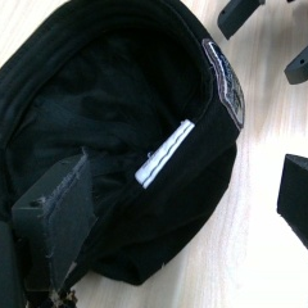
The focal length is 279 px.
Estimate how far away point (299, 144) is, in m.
0.228
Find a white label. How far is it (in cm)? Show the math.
Location: (164, 154)
Endpoints: (139, 183), (190, 121)
Apparent size = sqrt((190 - 139)^2 + (183 - 121)^2) = 80 px
Physical size ≈ 3.4 cm
Distance from the camera = focal length * physical size / apparent size = 279 * 3.4 / 80 = 11.9 cm
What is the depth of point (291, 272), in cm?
18.6
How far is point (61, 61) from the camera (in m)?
0.232
